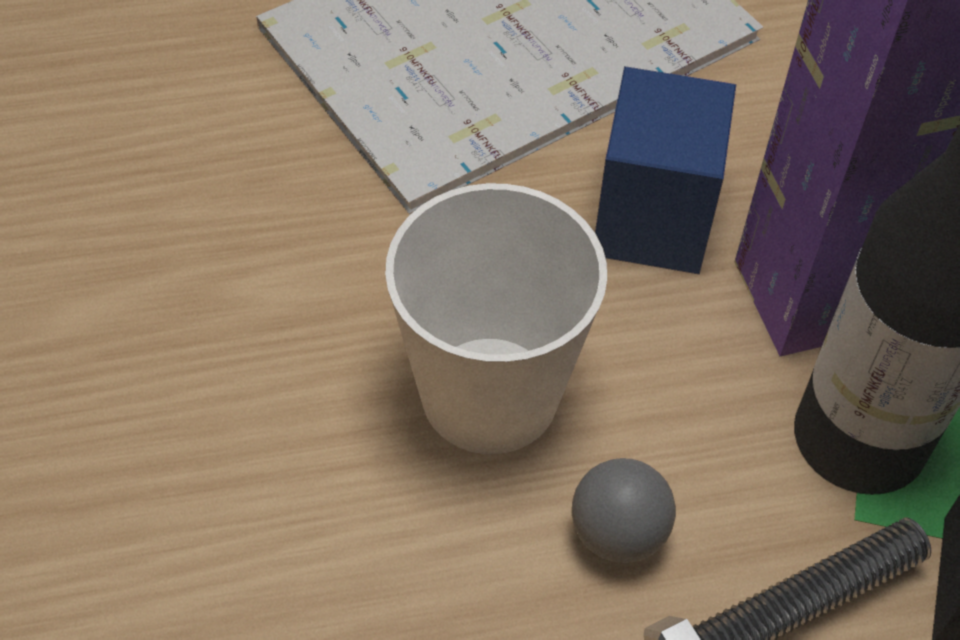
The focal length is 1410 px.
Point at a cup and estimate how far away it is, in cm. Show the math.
Position in the image: (494, 301)
Edges: (470, 186), (543, 432)
Span in pixels = √((543 − 470)² + (432 − 186)²) = 257 px
Real span ≈ 11.3 cm
Distance from the camera = focal length × real span / span in pixels = 1410 × 11.3 / 257 = 62.0 cm
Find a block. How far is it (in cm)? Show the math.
Position in the image: (664, 169)
Edges: (648, 265), (680, 75)
Span in pixels = √((680 − 648)² + (265 − 75)²) = 193 px
Real span ≈ 9.1 cm
Distance from the camera = focal length × real span / span in pixels = 1410 × 9.1 / 193 = 66.5 cm
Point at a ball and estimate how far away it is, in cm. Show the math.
Position in the image: (623, 510)
Edges: (586, 473), (660, 547)
Span in pixels = √((660 − 586)² + (547 − 473)²) = 105 px
Real span ≈ 4.2 cm
Distance from the camera = focal length × real span / span in pixels = 1410 × 4.2 / 105 = 56.4 cm
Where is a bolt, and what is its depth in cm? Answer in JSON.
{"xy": [809, 589], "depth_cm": 56.0}
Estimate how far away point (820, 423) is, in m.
0.59
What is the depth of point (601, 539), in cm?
56.4
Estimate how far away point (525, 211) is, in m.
0.59
